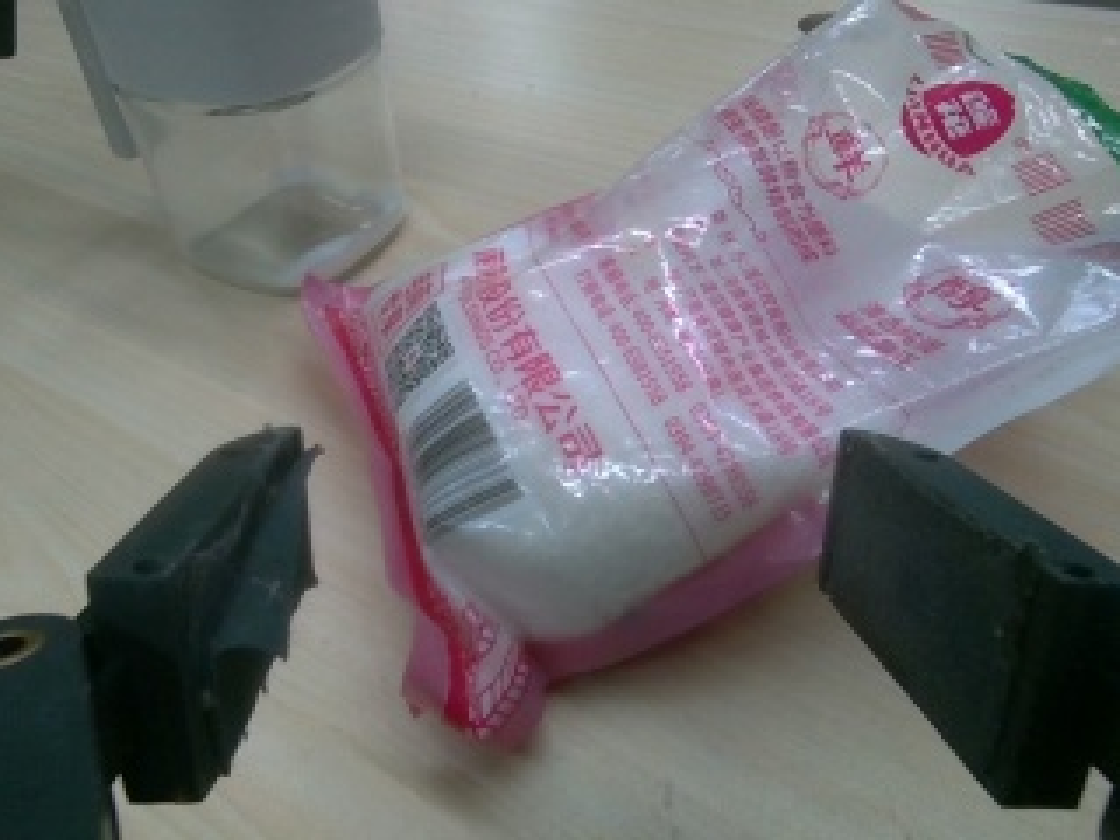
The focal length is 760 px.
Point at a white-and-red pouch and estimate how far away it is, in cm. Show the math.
Pixel: (901, 246)
Endpoints: (385, 530), (1098, 99)
Size in pixels = sqrt((1098 - 385)^2 + (530 - 99)^2) = 833 px
Physical size ≈ 18.8 cm
Depth = focal length * physical size / size in pixels = 760 * 18.8 / 833 = 17.2 cm
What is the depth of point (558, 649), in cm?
14.8
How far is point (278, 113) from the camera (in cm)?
21.8
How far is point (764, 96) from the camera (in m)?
0.17
